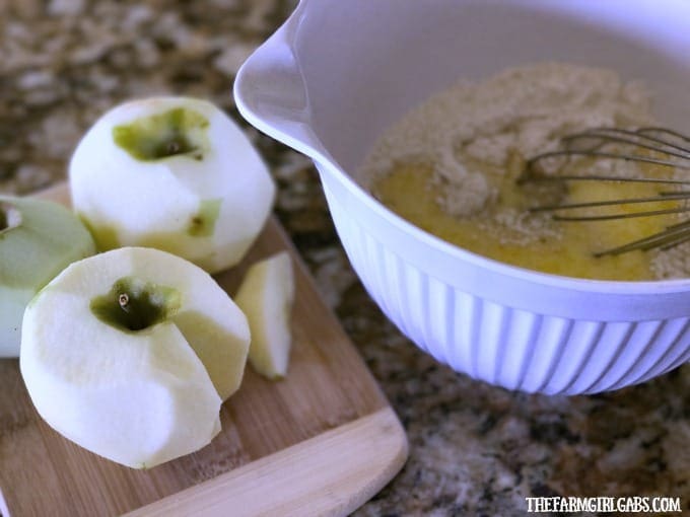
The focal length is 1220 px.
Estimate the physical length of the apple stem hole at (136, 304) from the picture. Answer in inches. 1.1 inches
